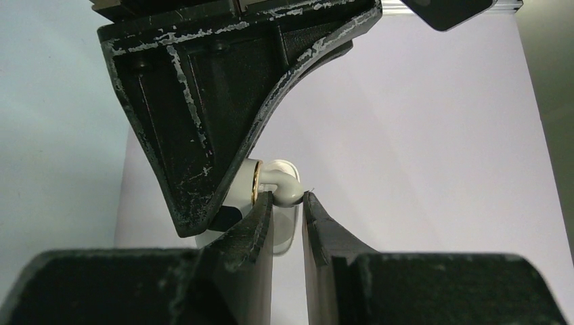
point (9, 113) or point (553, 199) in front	point (9, 113)
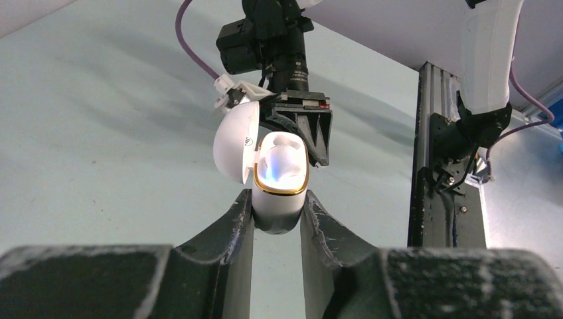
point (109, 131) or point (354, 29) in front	point (109, 131)
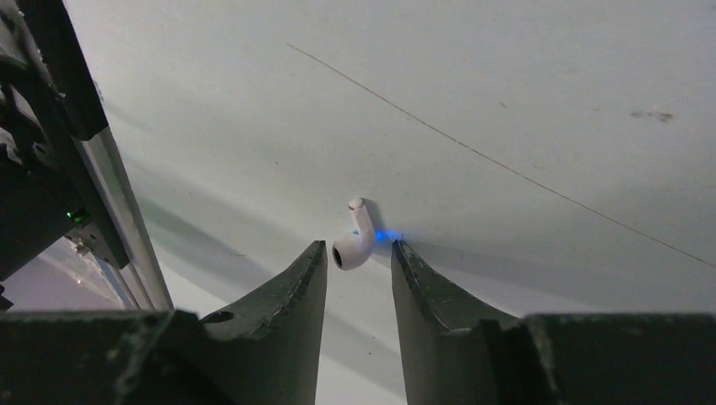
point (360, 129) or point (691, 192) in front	point (691, 192)
